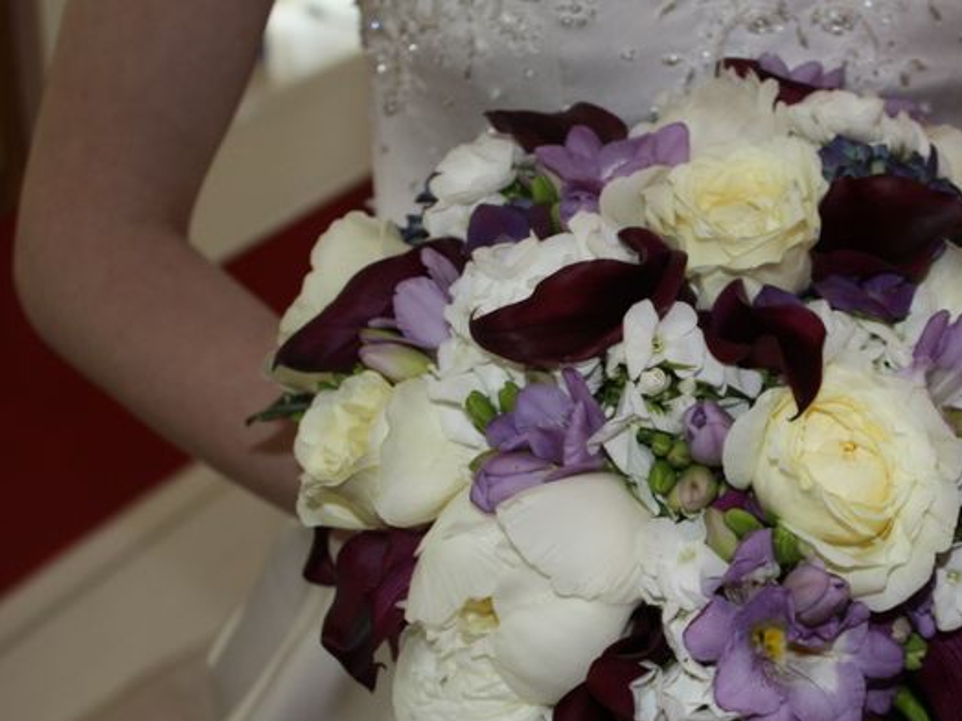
* **the white rose near <856, 477> width:** 2.9 in
* **depth of the deep purple calla lily near <584, 306>:** 34.9 in
* **sensor-to-bridal bouquet near <712, 449> distance:** 34.7 in
